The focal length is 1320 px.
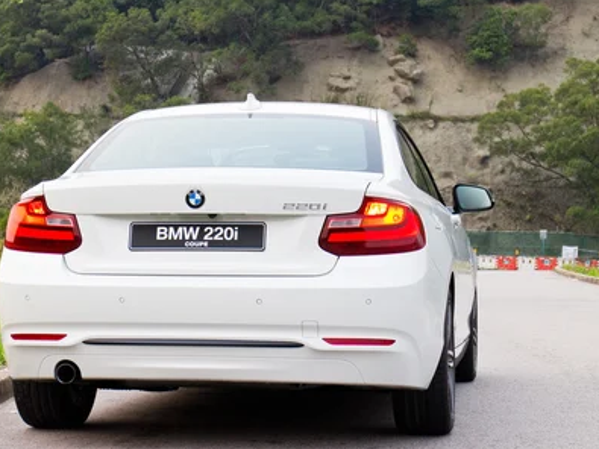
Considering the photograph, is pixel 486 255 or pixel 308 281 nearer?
pixel 308 281

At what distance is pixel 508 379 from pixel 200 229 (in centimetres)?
451

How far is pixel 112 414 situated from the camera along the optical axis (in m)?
7.63

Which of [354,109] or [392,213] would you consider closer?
[392,213]

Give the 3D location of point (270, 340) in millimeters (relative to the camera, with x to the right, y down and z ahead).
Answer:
(-128, 515, 5881)

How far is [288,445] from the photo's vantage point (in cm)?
653

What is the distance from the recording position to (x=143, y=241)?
6072 millimetres

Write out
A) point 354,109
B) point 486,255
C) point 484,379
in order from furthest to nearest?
1. point 486,255
2. point 484,379
3. point 354,109

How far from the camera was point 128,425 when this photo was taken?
7.18m

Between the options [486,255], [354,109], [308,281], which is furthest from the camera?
[486,255]

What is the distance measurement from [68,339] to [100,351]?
159 millimetres

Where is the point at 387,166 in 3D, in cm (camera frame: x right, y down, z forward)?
(43, -29, 655)

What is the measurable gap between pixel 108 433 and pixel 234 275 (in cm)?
146

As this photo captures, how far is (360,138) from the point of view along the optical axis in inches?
273

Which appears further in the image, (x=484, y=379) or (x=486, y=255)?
(x=486, y=255)

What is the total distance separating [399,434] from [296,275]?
140 centimetres

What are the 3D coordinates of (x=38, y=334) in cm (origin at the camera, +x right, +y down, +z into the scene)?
(-121, 51, 610)

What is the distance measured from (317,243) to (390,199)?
41 cm

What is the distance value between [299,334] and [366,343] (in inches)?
12.1

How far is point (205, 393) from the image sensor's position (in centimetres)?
865

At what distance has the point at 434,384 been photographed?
653 centimetres

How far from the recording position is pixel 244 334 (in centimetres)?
589

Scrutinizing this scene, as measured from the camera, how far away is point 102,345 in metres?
6.03
